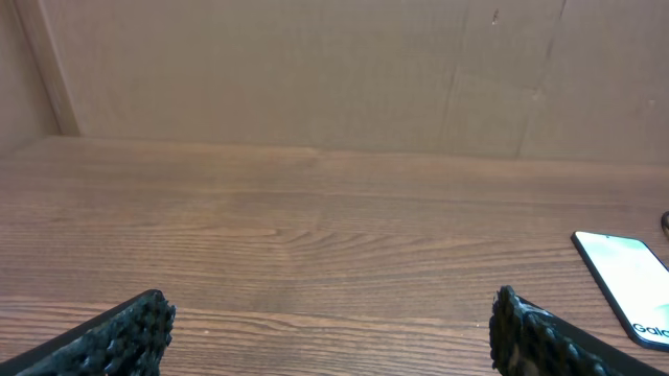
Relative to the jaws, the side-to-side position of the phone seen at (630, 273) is 30.9 cm to the right.
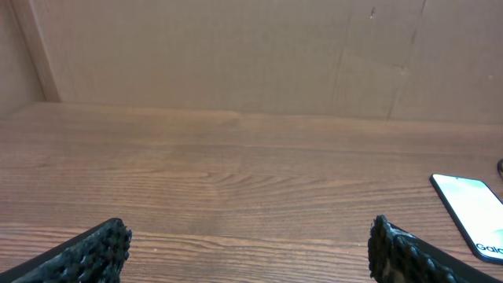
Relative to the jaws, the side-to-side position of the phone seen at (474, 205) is 30.9 cm to the right.
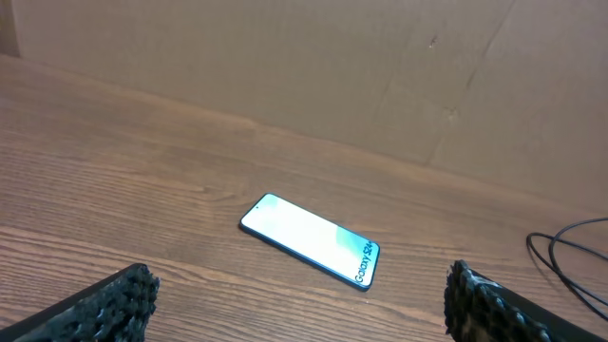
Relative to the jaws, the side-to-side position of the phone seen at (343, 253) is 4.3 cm to the right.
